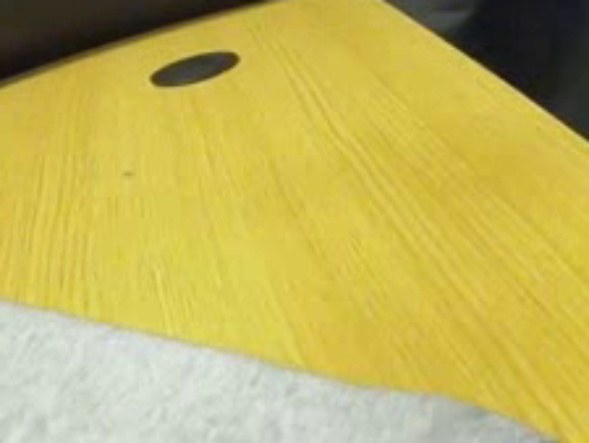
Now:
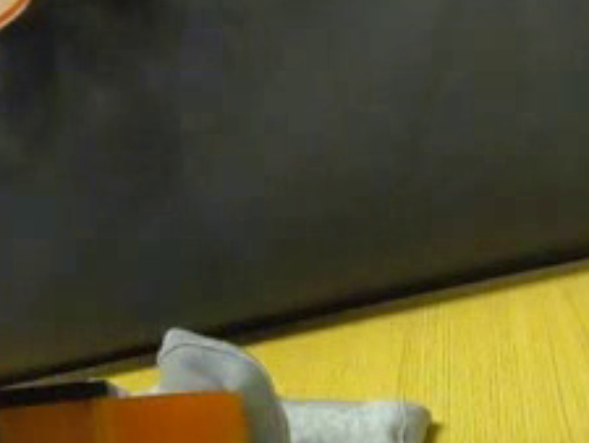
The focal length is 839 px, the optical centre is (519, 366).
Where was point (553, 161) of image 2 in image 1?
out of view
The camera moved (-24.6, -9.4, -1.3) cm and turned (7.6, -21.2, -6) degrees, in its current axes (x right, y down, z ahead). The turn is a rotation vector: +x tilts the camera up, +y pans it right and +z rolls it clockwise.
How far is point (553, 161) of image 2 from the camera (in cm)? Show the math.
Match in image 1: out of view, so can't triangulate
Depth ≈ 59.4 cm
